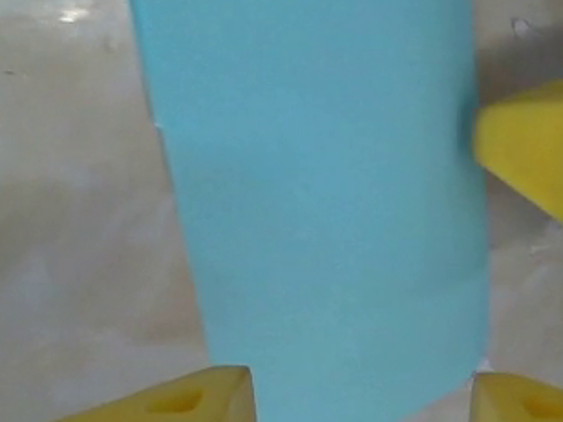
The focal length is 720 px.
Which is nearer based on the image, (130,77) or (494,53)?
(130,77)

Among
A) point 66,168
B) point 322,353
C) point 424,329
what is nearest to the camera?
point 66,168

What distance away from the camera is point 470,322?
234 millimetres

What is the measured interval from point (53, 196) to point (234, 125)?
0.043 metres

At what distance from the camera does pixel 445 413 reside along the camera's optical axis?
23.7 centimetres

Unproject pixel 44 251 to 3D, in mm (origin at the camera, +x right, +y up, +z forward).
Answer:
(-47, -8, 150)

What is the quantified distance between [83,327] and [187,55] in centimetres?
6.2

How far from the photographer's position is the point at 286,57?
17.1cm

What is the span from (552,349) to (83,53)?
206 millimetres

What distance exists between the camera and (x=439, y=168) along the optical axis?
0.689 ft

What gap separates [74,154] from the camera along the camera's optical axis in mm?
148

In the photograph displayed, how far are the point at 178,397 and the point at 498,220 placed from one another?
16.8 centimetres

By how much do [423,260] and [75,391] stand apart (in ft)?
0.339

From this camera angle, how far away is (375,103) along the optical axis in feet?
0.623

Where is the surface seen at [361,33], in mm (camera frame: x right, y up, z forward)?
(21, 46, 182)

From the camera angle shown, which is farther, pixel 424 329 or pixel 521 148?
pixel 424 329

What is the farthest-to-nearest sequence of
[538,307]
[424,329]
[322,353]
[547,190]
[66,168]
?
[538,307] > [424,329] > [322,353] > [547,190] > [66,168]

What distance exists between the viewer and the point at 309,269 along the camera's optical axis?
0.190 meters

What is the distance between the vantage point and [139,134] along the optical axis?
0.155 m

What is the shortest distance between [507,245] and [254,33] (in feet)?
0.398

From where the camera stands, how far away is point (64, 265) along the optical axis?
153mm

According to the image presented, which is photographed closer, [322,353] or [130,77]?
[130,77]

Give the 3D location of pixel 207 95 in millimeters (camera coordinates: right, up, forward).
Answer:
(-16, 26, 162)
